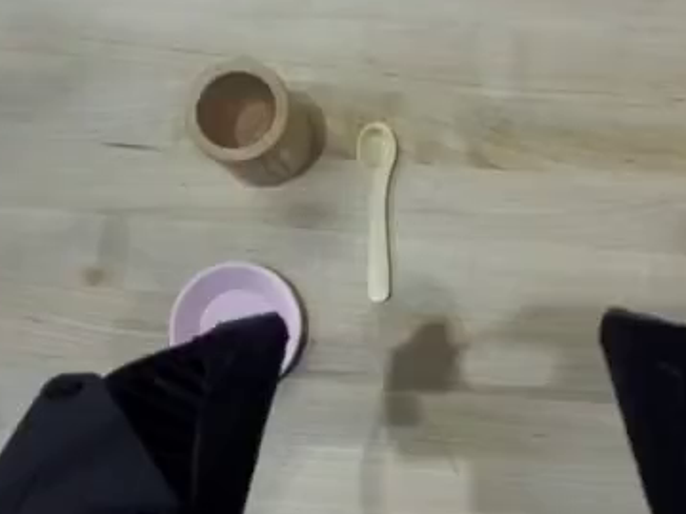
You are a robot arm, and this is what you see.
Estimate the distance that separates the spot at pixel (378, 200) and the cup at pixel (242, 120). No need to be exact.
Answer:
96 millimetres
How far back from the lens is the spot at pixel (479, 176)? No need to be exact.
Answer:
423 millimetres
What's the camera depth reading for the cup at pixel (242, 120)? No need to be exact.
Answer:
441 millimetres
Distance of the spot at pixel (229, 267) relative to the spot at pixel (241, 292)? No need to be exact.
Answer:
16 millimetres
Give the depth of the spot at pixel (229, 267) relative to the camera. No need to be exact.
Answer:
431 millimetres
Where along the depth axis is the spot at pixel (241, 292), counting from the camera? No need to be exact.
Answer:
433 millimetres
